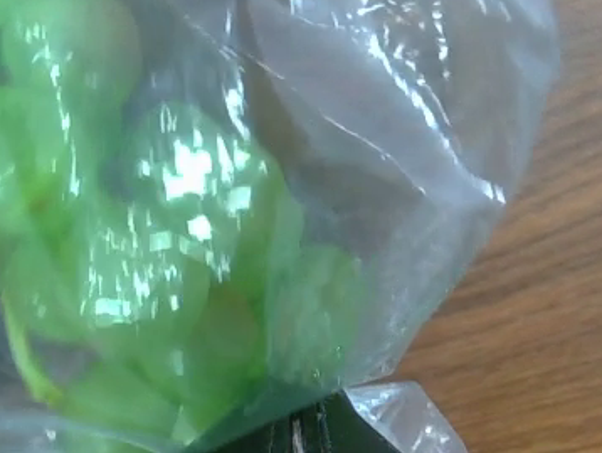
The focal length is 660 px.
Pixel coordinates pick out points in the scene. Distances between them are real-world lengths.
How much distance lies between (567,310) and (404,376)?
0.139 feet

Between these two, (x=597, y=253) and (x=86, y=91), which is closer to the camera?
(x=86, y=91)

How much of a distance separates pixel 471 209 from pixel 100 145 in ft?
0.235

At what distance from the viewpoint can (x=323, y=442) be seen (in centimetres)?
9.2

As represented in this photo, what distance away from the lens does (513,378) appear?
168 millimetres

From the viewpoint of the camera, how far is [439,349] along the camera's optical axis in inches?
6.30

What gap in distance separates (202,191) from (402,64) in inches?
1.62

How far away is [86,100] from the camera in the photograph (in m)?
0.102

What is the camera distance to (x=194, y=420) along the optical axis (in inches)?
4.17

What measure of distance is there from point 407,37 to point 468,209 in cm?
3.7

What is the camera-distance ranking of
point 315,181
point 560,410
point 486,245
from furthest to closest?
point 560,410 → point 486,245 → point 315,181

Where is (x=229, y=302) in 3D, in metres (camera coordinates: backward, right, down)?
(-0.105, -0.011, 0.012)

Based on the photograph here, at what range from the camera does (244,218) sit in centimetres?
10.9

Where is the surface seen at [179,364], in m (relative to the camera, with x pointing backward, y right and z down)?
(-0.103, -0.019, 0.022)

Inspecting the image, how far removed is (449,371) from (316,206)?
2.62 inches

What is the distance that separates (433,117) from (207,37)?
0.042 meters

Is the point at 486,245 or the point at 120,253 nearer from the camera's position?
the point at 120,253

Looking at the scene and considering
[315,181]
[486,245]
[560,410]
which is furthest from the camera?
[560,410]

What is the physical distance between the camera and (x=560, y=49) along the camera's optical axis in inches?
4.83

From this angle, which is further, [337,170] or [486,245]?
[486,245]

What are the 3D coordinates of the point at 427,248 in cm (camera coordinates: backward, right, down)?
(-13.4, 2.6, 0.5)

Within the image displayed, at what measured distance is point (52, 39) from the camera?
0.100m

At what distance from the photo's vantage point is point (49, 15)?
100mm
